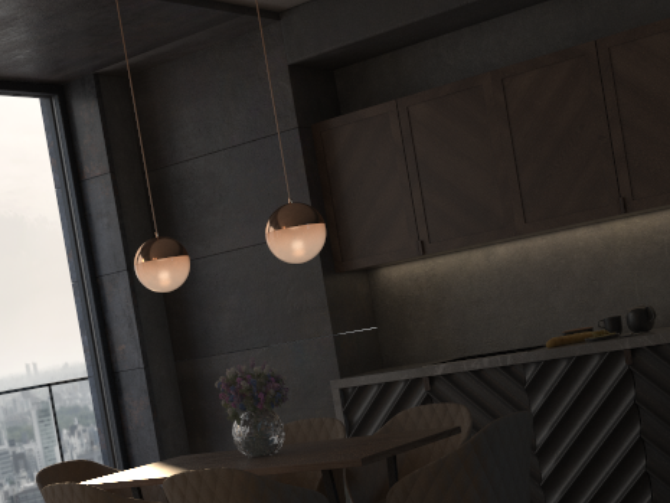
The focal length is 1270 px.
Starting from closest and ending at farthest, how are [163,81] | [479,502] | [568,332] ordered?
1. [479,502]
2. [568,332]
3. [163,81]

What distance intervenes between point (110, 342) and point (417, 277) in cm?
191

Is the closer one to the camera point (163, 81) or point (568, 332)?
point (568, 332)

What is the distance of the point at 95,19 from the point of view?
6615 millimetres

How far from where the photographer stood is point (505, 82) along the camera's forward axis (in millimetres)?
6858

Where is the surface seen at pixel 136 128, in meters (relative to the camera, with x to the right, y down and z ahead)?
(-1.24, -0.76, 8.01)

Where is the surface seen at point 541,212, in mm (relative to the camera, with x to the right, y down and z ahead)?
(1050, -189, 6775)

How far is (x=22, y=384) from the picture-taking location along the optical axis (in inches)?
282

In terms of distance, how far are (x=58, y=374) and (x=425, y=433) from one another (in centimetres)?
311

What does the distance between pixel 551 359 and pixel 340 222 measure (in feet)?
5.08

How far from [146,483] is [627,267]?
3.07 meters

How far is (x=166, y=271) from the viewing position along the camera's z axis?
5.33m

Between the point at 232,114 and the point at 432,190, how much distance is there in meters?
1.33

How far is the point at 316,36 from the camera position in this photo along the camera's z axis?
7287 millimetres

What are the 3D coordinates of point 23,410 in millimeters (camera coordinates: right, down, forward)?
(-1785, 902, 7139)

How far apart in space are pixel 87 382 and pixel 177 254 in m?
2.53

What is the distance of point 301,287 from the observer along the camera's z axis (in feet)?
24.3

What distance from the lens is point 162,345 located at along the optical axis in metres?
7.86

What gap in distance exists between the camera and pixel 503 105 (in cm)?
686

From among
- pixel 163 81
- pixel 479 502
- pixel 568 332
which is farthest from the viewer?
pixel 163 81

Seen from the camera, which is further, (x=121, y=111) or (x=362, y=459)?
(x=121, y=111)

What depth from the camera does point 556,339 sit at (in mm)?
6640

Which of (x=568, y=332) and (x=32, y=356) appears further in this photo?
(x=32, y=356)
